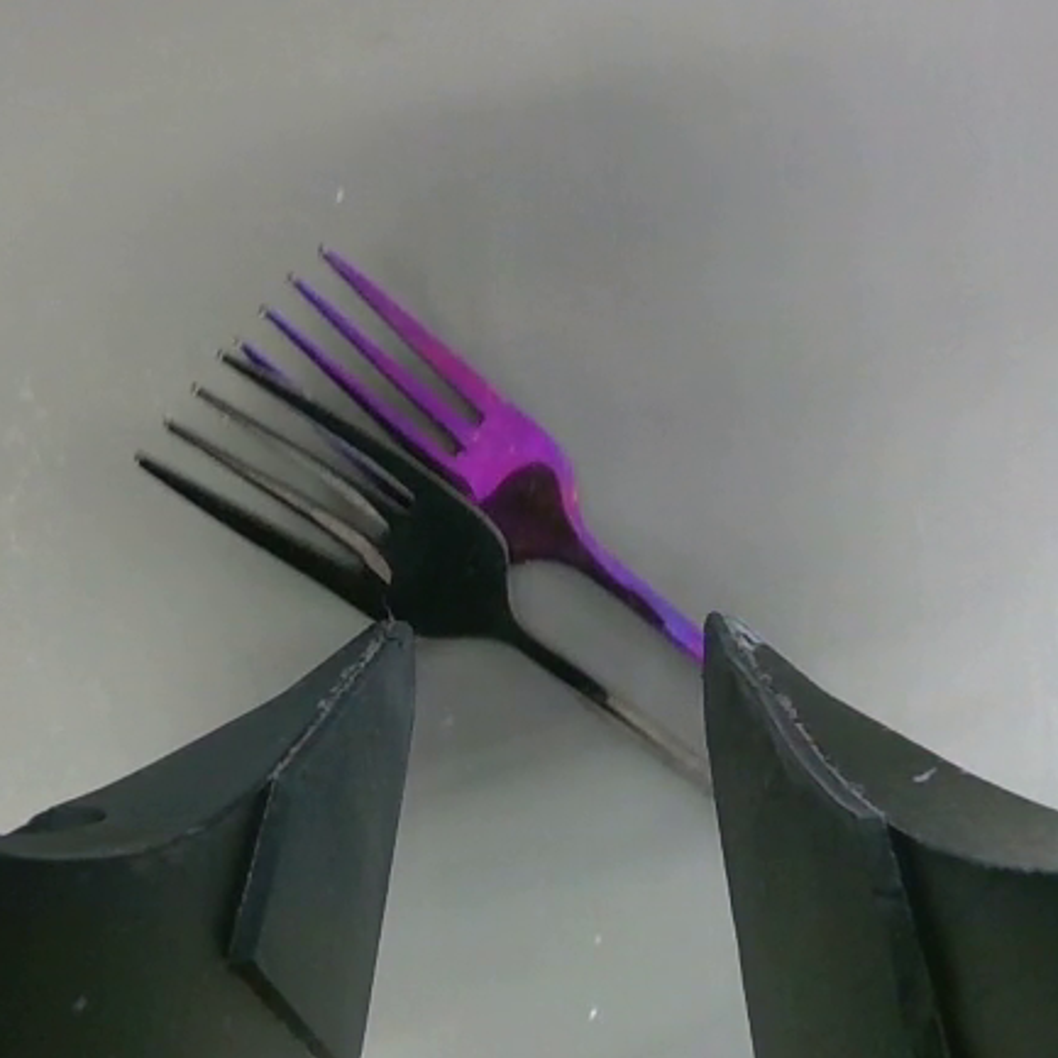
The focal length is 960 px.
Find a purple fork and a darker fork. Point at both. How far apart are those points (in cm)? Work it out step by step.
Purple fork: at (499, 460), depth ~ 15.1 cm
Darker fork: at (423, 563), depth ~ 15.1 cm
Gap across the image ~ 2.0 cm
Depth gap = 15.1 - 15.1 = 0.0 cm
Total distance = sqrt(gap across the image**2 + depth gap**2) = sqrt(2.0**2 + 0.0**2) = 2.0 cm
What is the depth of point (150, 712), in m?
0.14
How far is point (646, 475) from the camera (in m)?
0.16
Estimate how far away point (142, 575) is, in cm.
13.9
